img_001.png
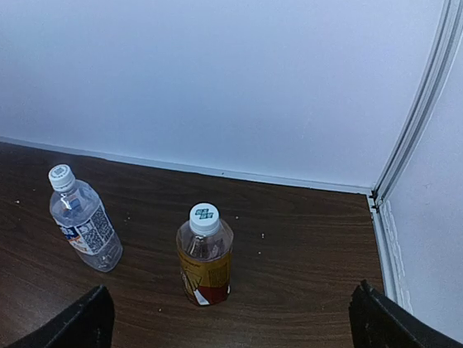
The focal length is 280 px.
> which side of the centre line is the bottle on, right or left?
Left
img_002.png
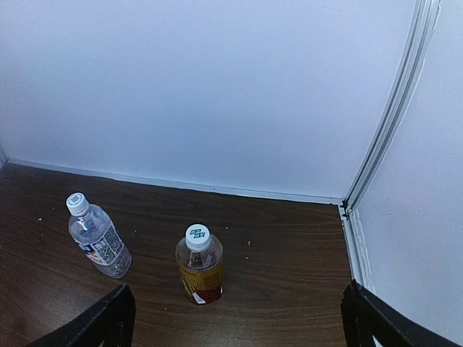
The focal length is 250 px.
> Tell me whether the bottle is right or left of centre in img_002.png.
Left
